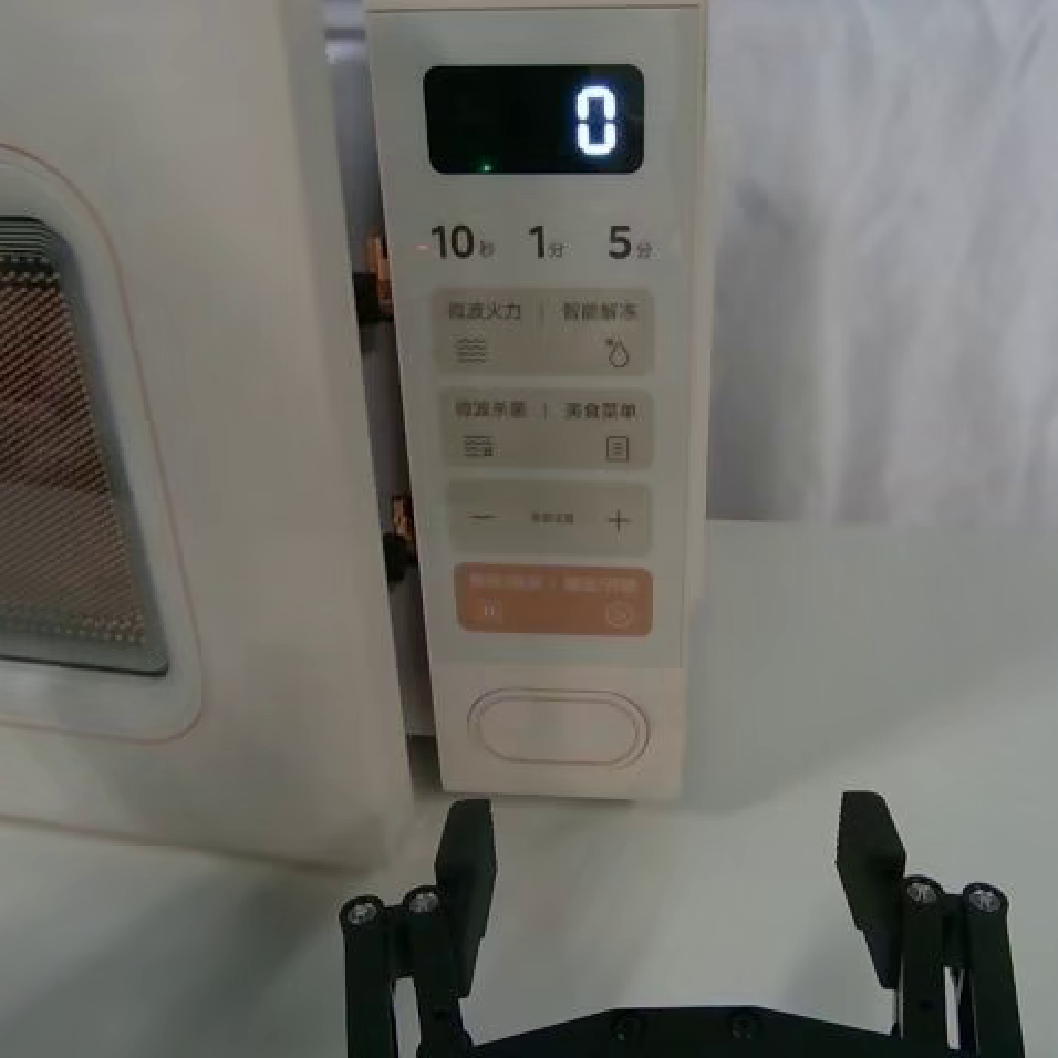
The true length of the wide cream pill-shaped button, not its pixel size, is 0.057 metres.
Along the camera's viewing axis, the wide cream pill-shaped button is 0.278 metres out.
